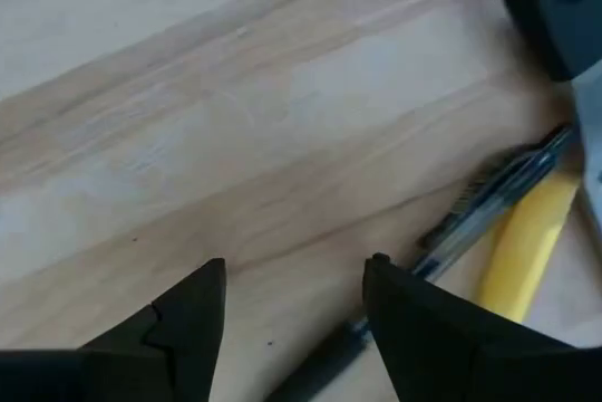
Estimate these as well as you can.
Input: With the gripper at the image centre, which of its sides is more likely to bump the black pen @ 477,207, left or right?
[1] left
[2] right
Output: 2
Input: Which side of the yellow pen @ 527,241 do I nudge, left or right, so it ends up farther from the middle of the image?
[1] left
[2] right
Output: 1
Input: Would the test x > width / 2 evaluate to true for the yellow pen @ 527,241?
[1] yes
[2] no
Output: 1
